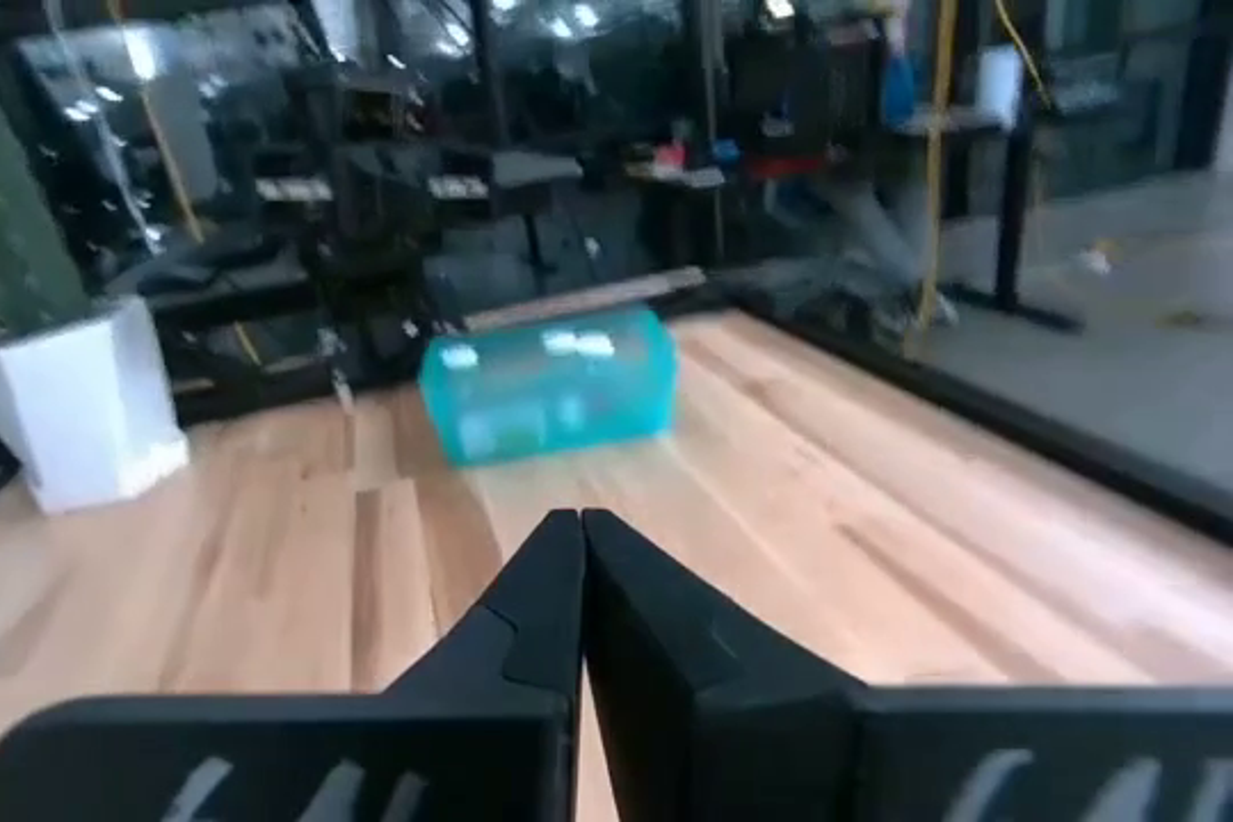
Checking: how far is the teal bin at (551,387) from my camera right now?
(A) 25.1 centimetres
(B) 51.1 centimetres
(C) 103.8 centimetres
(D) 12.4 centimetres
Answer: (B)
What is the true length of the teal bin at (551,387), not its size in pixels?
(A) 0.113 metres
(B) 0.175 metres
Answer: (B)
